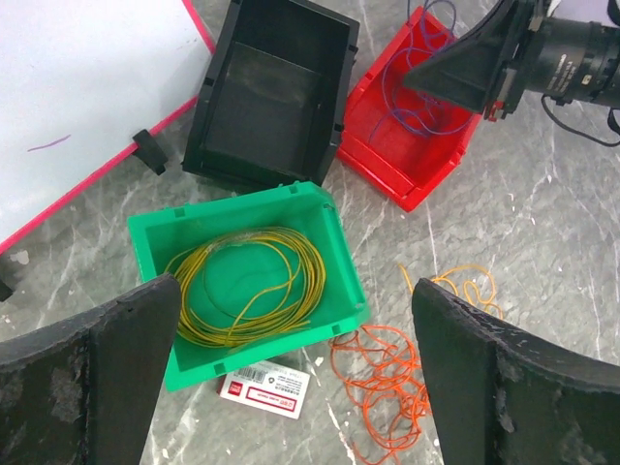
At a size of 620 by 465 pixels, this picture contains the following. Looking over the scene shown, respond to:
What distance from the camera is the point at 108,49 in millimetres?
310

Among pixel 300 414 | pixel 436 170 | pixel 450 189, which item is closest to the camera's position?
pixel 300 414

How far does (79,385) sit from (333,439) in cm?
32.6

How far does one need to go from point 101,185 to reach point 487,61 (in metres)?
0.346

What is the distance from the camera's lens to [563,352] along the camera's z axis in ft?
0.277

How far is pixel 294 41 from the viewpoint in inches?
16.85

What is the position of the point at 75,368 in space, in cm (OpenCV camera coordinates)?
(-4.7, 2.7, 8.4)

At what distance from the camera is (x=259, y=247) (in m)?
0.386

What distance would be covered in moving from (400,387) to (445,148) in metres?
0.242

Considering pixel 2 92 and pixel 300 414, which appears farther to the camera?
pixel 300 414

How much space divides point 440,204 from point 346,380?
22.3 cm

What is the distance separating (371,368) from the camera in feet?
1.297

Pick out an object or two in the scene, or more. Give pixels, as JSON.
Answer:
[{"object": "yellow cable", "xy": [246, 285]}]

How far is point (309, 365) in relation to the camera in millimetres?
377

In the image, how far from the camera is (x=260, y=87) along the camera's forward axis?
438 mm

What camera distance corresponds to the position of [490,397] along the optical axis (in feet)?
0.275

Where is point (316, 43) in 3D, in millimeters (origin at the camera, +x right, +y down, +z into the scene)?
(7, -193, 426)

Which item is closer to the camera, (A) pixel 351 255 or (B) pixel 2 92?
(B) pixel 2 92
